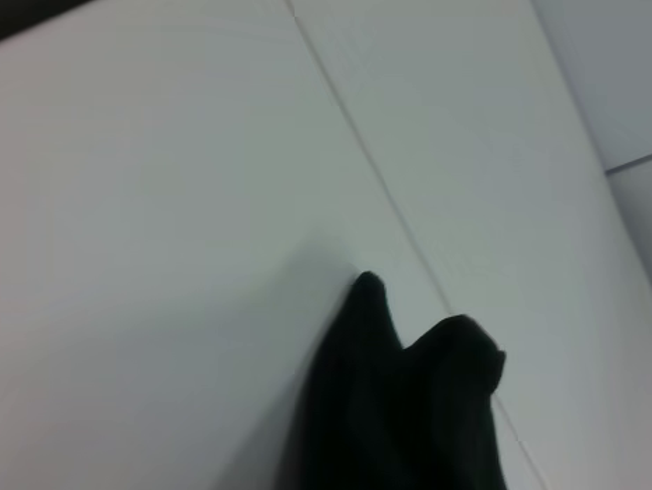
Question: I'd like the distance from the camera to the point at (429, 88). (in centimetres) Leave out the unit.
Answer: 53.2

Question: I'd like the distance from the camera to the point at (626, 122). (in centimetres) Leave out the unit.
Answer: 96.5

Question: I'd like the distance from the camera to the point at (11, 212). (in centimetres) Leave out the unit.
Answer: 20.8

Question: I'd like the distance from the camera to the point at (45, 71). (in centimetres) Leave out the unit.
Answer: 23.6

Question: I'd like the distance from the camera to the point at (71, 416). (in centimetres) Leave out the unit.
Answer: 20.3

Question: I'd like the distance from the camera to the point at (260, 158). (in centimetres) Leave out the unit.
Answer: 32.4

